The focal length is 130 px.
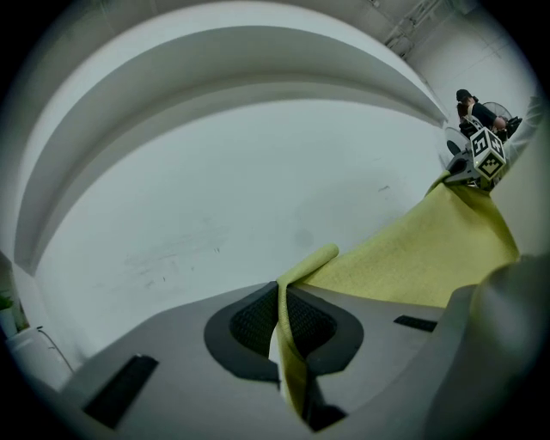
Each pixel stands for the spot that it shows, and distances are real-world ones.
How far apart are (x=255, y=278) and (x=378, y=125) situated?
0.654m

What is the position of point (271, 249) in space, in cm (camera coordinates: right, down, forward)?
(-0.7, 6.2, 25.4)

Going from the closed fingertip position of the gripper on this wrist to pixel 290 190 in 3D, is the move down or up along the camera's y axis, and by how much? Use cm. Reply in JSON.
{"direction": "up", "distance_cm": 11.4}

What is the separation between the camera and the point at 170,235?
0.216m

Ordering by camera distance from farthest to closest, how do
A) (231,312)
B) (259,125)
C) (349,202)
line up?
1. (349,202)
2. (259,125)
3. (231,312)

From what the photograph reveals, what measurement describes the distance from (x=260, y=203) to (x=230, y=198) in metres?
0.060

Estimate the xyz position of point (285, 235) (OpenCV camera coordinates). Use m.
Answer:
(0.020, 0.035, 0.261)

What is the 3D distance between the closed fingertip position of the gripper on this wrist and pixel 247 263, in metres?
0.151

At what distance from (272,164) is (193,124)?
215mm

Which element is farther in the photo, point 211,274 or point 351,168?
point 351,168

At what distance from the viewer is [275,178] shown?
0.863 feet

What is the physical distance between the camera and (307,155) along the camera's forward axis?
28.1cm

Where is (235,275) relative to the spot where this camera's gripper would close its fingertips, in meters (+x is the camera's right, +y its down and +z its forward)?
(-0.086, 0.059, 0.128)

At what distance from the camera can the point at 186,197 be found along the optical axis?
0.227 meters

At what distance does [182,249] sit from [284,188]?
242 mm

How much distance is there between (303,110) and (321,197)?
249 mm

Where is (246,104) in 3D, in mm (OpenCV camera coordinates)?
(-74, -288, 259)

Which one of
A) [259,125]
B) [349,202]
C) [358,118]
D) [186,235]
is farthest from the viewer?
[358,118]

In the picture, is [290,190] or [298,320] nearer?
[298,320]

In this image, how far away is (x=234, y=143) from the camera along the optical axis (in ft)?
0.819

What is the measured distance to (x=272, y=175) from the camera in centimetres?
26.2

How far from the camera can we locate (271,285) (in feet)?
0.323

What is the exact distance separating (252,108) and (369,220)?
0.422 m

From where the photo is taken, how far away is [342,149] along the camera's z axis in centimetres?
30.4

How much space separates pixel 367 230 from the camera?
0.997 feet

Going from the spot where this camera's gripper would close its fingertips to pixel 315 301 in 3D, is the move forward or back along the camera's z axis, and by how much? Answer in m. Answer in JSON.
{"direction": "back", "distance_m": 0.037}
